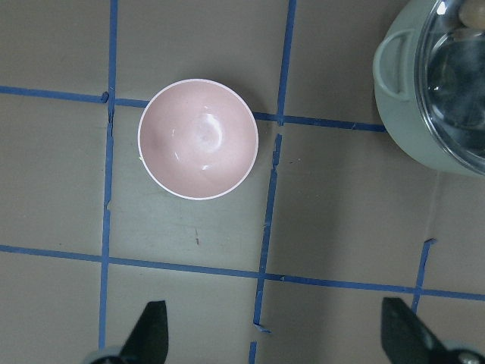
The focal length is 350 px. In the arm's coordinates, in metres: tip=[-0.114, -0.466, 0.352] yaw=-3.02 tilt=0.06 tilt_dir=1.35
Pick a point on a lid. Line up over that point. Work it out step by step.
Lid: at (450, 56)
Where the gripper would land: (258, 182)
Error right in the picture: about 0.239 m
Error up in the picture: about 0.165 m
Picture right, in the arm's axes = (cos(yaw), sin(yaw)) = (cos(-3.02), sin(-3.02)) = (-0.993, -0.121)
Picture up, in the arm's axes = (-sin(yaw), cos(yaw)) = (0.121, -0.993)
Move = error right * picture right + error up * picture up = 0.239 * (-0.993, -0.121) + 0.165 * (0.121, -0.993) = (-0.217, -0.193) m
Goal = tip + move = (-0.114, -0.466) + (-0.217, -0.193) = (-0.331, -0.659) m
Distance to move = sqrt((-0.217)^2 + (-0.193)^2) = 0.290 m
Lined up to begin with (within 0.02 m)? 0.290 >= 0.02, so no
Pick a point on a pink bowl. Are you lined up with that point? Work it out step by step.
Pink bowl: at (198, 130)
Where the gripper would land: (258, 182)
Error right in the picture: about -0.083 m
Error up in the picture: about 0.077 m
Picture right, in the arm's axes = (cos(yaw), sin(yaw)) = (cos(-3.02), sin(-3.02)) = (-0.993, -0.121)
Picture up, in the arm's axes = (-sin(yaw), cos(yaw)) = (0.121, -0.993)
Move = error right * picture right + error up * picture up = -0.083 * (-0.993, -0.121) + 0.077 * (0.121, -0.993) = (0.092, -0.066) m
Goal = tip + move = (-0.114, -0.466) + (0.092, -0.066) = (-0.022, -0.532) m
Distance to move = sqrt(0.092^2 + (-0.066)^2) = 0.113 m
Lined up (within 0.02 m)? 0.113 >= 0.02, so no
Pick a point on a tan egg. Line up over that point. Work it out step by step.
Tan egg: at (472, 20)
Where the gripper would land: (258, 182)
Error right in the picture: about 0.250 m
Error up in the picture: about 0.201 m
Picture right, in the arm's axes = (cos(yaw), sin(yaw)) = (cos(-3.02), sin(-3.02)) = (-0.993, -0.121)
Picture up, in the arm's axes = (-sin(yaw), cos(yaw)) = (0.121, -0.993)
Move = error right * picture right + error up * picture up = 0.250 * (-0.993, -0.121) + 0.201 * (0.121, -0.993) = (-0.224, -0.230) m
Goal = tip + move = (-0.114, -0.466) + (-0.224, -0.230) = (-0.338, -0.696) m
Distance to move = sqrt((-0.224)^2 + (-0.230)^2) = 0.321 m
Lined up to begin with (within 0.02 m)? 0.321 >= 0.02, so no
